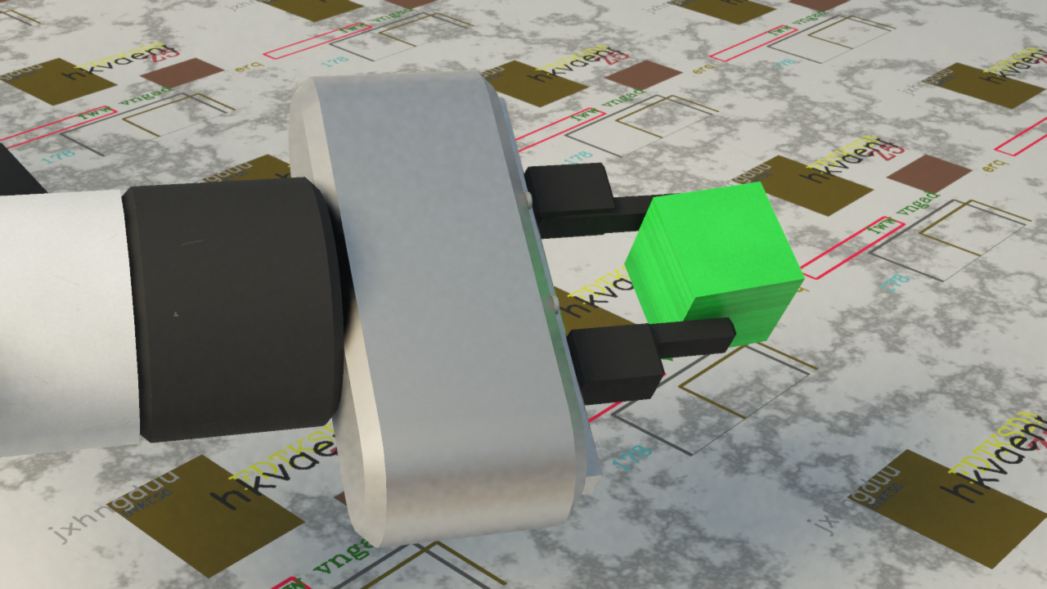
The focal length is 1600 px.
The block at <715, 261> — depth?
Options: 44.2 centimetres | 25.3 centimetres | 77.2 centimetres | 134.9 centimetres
44.2 centimetres
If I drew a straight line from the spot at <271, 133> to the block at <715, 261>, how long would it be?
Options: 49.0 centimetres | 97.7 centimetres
49.0 centimetres
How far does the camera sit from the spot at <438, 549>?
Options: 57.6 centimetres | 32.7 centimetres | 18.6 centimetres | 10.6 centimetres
57.6 centimetres
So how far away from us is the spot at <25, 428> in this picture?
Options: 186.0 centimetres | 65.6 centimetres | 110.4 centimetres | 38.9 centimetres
38.9 centimetres
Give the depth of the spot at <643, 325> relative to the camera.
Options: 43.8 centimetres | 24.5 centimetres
43.8 centimetres
